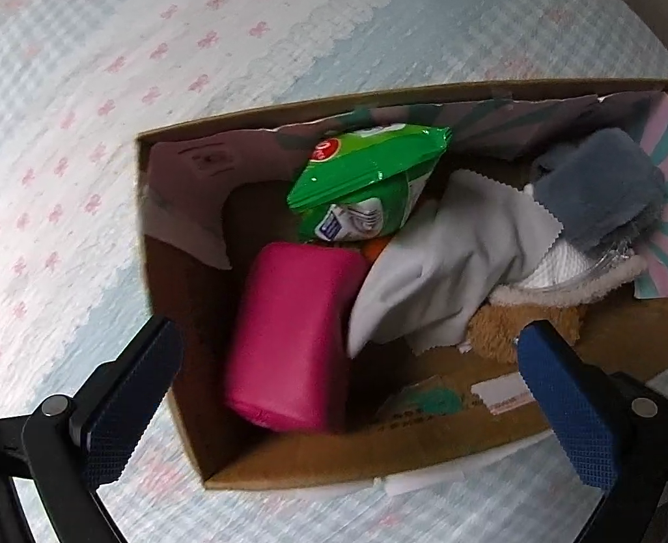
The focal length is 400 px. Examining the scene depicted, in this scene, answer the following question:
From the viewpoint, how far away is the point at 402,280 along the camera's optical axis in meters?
0.198

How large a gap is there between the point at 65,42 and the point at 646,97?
463 mm

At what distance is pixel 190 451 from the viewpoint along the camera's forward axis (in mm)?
169

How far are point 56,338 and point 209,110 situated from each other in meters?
0.222

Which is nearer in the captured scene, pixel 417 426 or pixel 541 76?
pixel 417 426

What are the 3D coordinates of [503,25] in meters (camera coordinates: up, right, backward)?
(0.199, 0.140, -0.263)

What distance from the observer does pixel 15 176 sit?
0.860ft

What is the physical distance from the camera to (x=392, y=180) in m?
0.172

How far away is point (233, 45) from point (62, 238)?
0.664 feet

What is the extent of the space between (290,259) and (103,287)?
159mm

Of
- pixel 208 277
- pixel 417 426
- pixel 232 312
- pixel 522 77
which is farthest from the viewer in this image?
pixel 522 77

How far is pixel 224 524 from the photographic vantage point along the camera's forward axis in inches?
10.63

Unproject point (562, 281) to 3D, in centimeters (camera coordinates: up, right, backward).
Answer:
(-1.0, 13.6, -21.4)

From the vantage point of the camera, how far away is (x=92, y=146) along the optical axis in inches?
10.32

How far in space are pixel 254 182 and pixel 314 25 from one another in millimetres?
132

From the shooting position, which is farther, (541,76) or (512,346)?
(541,76)

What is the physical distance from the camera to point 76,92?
260 mm

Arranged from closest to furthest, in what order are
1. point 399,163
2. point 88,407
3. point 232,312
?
point 88,407
point 399,163
point 232,312

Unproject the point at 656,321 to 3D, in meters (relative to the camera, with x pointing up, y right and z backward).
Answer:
(-0.045, 0.217, -0.208)

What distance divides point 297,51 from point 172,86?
0.323 feet

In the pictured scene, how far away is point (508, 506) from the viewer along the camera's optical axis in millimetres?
266

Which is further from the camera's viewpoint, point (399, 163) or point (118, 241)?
point (118, 241)

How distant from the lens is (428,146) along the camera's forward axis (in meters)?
0.166
